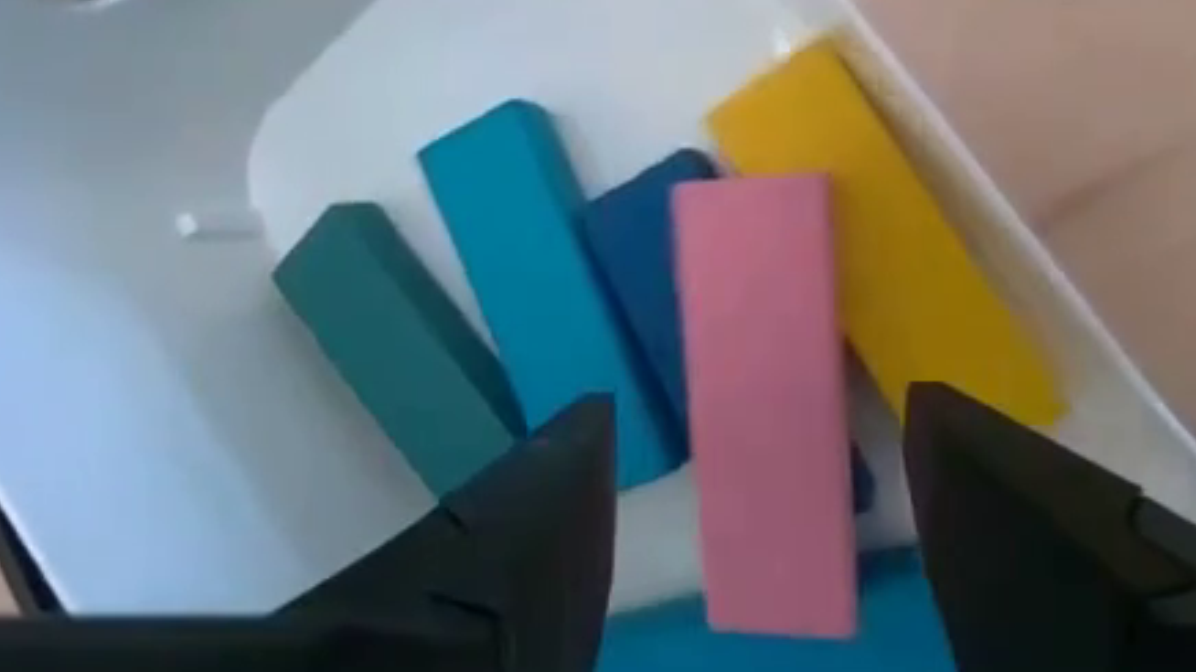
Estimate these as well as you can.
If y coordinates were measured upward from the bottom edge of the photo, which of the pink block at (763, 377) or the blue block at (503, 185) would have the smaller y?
The pink block
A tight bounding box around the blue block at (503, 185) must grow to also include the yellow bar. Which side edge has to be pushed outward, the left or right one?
Right
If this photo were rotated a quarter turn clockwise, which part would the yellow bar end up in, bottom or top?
Bottom
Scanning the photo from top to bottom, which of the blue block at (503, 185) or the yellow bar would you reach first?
The blue block
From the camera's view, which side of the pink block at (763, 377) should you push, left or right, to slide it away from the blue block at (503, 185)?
Left
